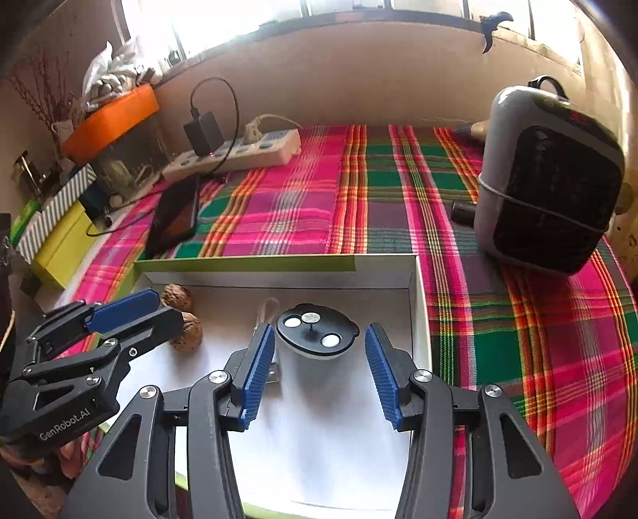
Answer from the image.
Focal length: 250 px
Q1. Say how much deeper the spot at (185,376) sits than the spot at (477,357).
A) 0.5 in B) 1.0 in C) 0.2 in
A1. B

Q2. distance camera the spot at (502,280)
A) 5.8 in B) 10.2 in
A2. A

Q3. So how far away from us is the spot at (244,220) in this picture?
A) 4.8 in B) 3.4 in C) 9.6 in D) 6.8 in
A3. C

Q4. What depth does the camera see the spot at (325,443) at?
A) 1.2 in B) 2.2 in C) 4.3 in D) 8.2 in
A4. C

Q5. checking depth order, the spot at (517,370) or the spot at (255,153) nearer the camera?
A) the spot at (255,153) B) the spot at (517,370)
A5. B

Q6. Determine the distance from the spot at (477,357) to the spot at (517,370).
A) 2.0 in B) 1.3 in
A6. B

